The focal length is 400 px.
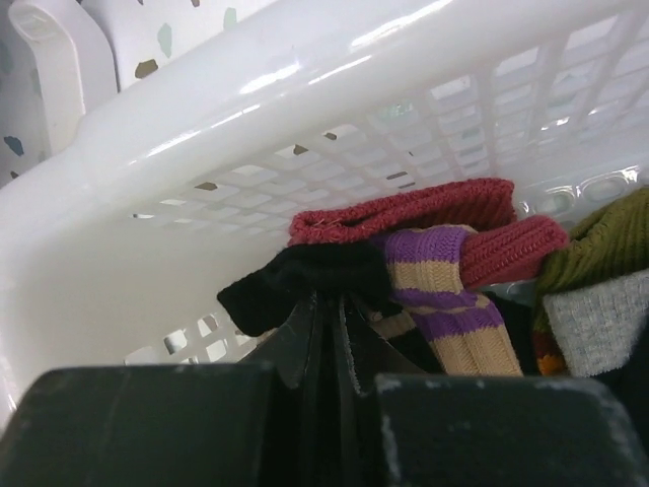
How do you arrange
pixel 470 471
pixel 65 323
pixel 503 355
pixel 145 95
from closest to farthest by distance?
pixel 470 471 → pixel 145 95 → pixel 65 323 → pixel 503 355

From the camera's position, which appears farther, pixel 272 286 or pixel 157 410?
pixel 272 286

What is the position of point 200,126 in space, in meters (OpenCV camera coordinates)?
(-0.021, -0.020, 0.064)

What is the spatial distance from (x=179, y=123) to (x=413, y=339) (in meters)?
0.105

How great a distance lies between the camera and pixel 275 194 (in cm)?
10.0

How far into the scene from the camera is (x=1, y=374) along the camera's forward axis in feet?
0.316

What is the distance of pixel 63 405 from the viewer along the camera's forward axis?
3.2 cm

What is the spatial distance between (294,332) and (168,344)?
61mm

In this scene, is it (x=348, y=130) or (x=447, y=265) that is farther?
(x=447, y=265)

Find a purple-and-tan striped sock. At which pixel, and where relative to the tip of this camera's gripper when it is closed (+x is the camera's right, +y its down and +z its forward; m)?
(446, 294), offset (0.033, -0.005, -0.037)

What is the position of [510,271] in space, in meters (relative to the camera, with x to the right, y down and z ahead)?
(0.050, 0.006, 0.111)

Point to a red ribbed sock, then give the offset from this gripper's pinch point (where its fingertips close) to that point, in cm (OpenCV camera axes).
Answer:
(406, 208), offset (2.4, -3.0, -2.8)

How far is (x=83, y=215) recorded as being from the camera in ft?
0.266

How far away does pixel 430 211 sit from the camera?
123mm

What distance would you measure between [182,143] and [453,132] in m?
0.054

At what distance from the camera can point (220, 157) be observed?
69mm

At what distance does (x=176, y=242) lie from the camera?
11.6 cm

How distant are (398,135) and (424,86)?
1.8 centimetres

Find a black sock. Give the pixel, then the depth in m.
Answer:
(294,279), 0.125 m

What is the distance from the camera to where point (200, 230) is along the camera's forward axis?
116 mm

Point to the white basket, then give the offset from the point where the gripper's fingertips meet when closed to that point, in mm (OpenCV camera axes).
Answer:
(304,90), offset (-3, -42, -90)
